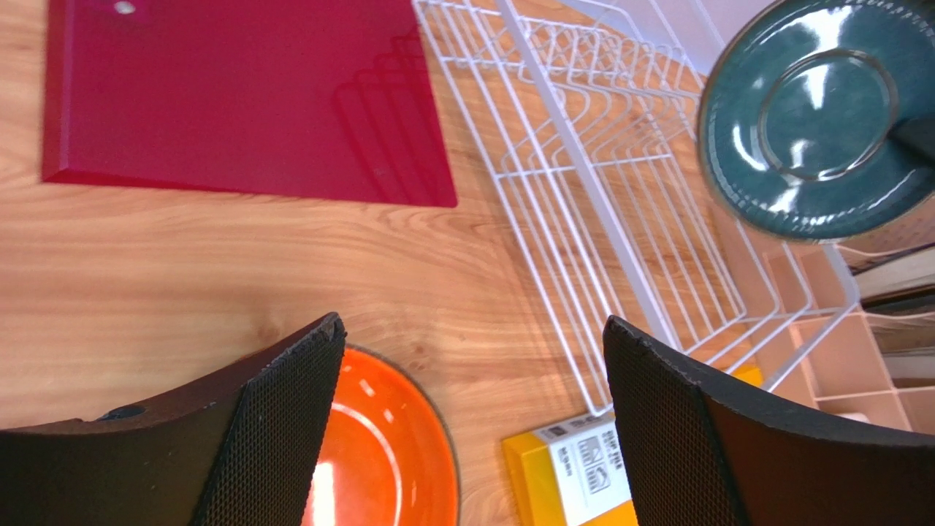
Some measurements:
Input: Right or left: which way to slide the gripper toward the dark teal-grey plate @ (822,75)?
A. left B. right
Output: B
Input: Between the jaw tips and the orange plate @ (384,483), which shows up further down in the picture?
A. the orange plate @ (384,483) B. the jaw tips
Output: A
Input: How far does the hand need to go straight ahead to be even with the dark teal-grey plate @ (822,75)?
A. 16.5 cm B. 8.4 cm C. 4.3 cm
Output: A
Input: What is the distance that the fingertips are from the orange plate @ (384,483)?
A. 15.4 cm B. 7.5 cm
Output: A
